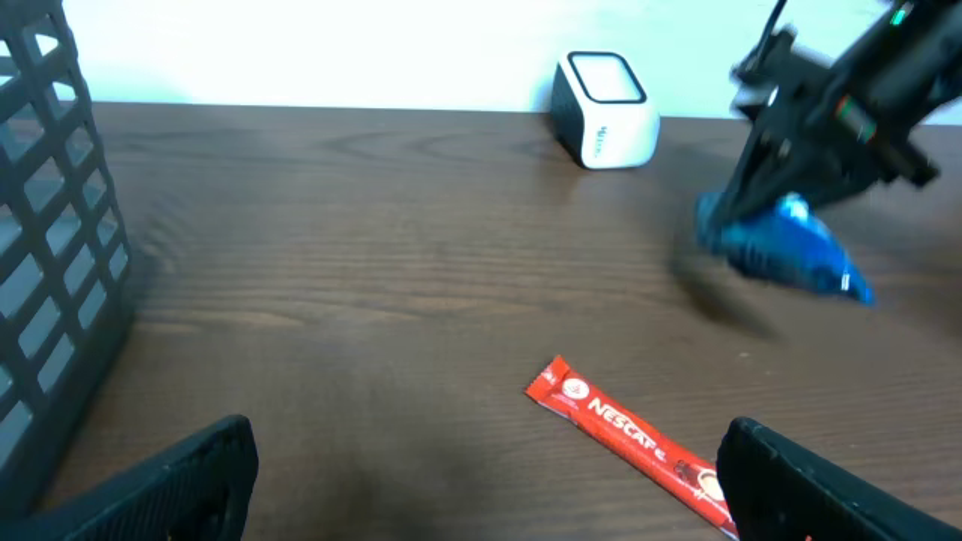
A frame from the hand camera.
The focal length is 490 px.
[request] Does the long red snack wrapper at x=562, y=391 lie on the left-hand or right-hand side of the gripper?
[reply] right
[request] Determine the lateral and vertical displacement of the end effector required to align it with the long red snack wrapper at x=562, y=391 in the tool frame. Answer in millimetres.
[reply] The gripper should go 46 millimetres right and 114 millimetres down.
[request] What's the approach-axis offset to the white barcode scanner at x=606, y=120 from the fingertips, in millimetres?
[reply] 428 millimetres from the fingertips.
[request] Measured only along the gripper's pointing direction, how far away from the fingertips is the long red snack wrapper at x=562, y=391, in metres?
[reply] Still 0.152 metres.
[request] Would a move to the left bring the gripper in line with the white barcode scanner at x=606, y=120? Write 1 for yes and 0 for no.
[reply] 0
